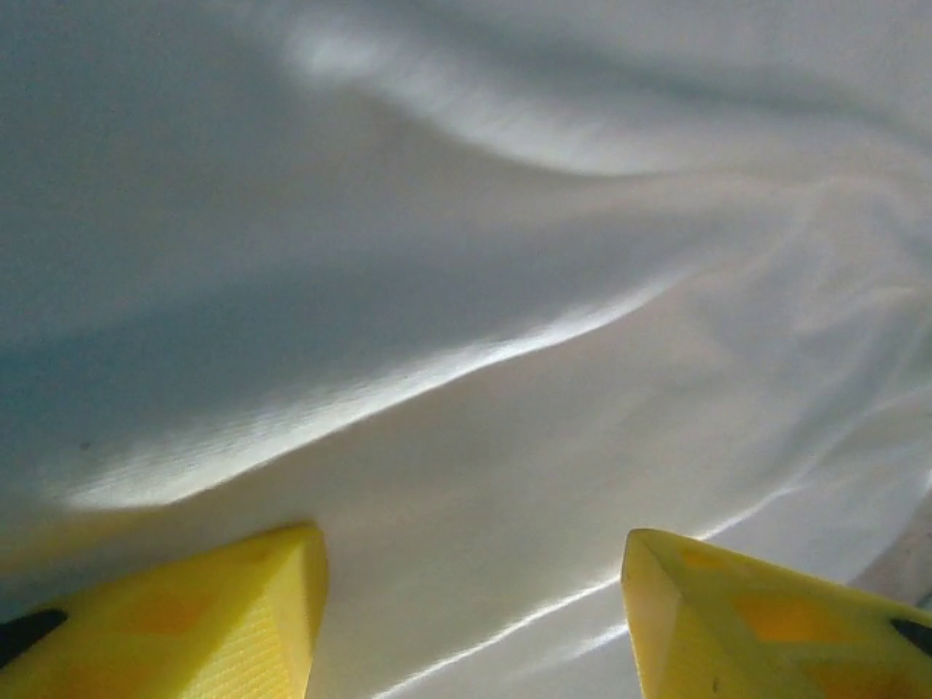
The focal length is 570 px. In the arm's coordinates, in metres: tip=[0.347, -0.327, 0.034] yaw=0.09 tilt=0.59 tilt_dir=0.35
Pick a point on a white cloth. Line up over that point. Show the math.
White cloth: pixel (487, 287)
Spot straight below the gripper: (419, 501)
Offset right in the image ≈ 0.015 m
Offset up in the image ≈ 0.040 m
Image right, in the arm's axes = (cos(yaw), sin(yaw)) = (cos(0.09), sin(0.09)) = (0.996, 0.090)
Image up, in the arm's axes = (-sin(yaw), cos(yaw)) = (-0.090, 0.996)
Move = offset right × image right + offset up × image up = 0.015 × (0.996, 0.090) + 0.040 × (-0.090, 0.996) = (0.011, 0.041) m
Target = tip + move = (0.347, -0.327) + (0.011, 0.041) = (0.358, -0.286) m
Length of the move = √(0.011² + 0.041²) = 0.042 m
Lined up to begin with (within 0.02 m)? 0.042 ≥ 0.02, so no
